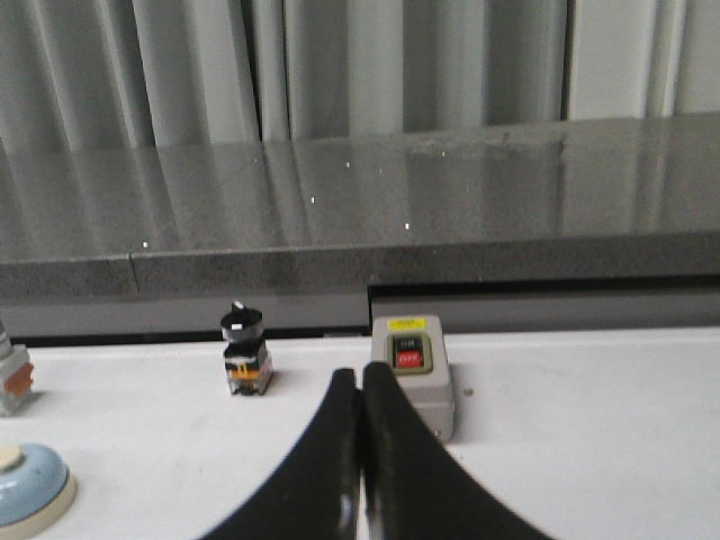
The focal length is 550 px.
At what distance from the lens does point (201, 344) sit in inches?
21.67

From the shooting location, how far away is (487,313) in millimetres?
531

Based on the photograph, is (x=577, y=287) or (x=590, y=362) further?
(x=577, y=287)

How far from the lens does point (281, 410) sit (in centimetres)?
44.5

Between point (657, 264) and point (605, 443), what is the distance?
18.0cm

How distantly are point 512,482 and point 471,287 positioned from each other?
0.202 m

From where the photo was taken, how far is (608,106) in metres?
1.003

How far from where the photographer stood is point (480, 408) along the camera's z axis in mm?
427

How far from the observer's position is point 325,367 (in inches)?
19.59

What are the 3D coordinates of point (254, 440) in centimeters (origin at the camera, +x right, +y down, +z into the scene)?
(-7.5, 13.6, 41.3)

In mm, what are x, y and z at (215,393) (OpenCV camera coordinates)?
(-120, 116, 473)

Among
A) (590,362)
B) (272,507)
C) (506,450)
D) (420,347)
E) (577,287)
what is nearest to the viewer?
(272,507)

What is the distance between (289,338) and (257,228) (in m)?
0.117

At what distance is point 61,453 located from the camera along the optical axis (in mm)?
417

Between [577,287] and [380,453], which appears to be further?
[577,287]

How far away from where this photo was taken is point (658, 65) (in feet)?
3.152

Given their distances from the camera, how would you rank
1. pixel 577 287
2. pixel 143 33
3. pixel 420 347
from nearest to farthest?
pixel 420 347 → pixel 577 287 → pixel 143 33

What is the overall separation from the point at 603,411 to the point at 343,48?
0.853 m

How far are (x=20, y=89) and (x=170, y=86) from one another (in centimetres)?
32.0

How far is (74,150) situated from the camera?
3.711ft

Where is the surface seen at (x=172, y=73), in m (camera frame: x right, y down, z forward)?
(-0.353, -0.352, 1.073)

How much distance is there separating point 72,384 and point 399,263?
314mm

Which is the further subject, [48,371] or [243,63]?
[243,63]
